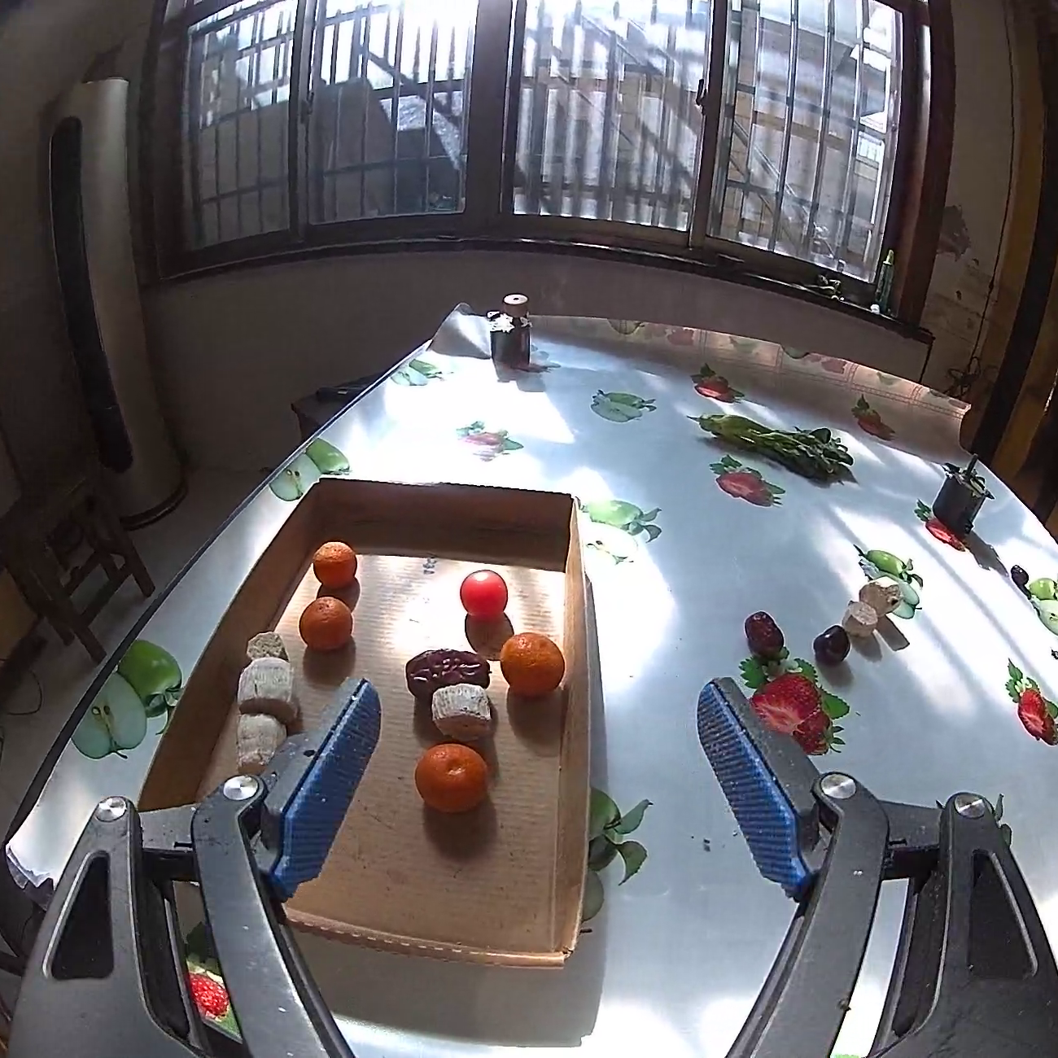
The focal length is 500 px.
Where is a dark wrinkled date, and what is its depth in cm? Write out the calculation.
Position in the image: (447, 670)
Edge pixels: (406, 679), (488, 662)
Span in pixels = sqrt((488 - 406)**2 + (679 - 662)**2) = 84 px
True span ~ 4.4 cm
Distance from the camera = focal length * true span / span in pixels = 500 * 4.4 / 84 = 26.2 cm
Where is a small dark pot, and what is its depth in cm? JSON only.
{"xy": [962, 501], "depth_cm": 41.9}
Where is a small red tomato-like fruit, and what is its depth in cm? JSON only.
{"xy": [483, 593], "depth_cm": 29.7}
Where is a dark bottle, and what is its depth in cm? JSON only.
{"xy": [512, 330], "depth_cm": 64.9}
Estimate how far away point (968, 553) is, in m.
0.41
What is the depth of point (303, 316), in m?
1.35
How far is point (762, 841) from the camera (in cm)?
6.9
